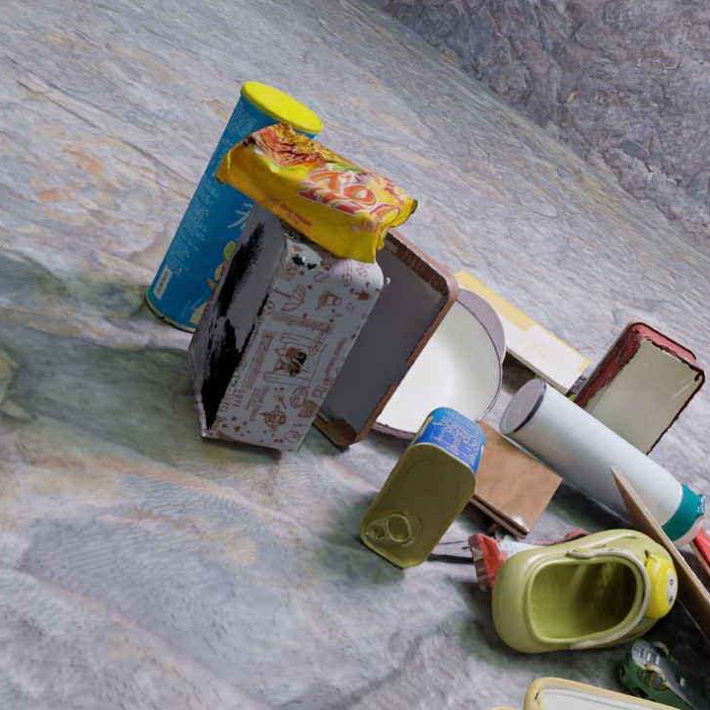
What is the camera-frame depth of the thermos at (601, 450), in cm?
89.7
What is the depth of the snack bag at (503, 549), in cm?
71.8
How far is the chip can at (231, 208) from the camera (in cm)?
77.1
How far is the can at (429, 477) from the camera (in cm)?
69.2
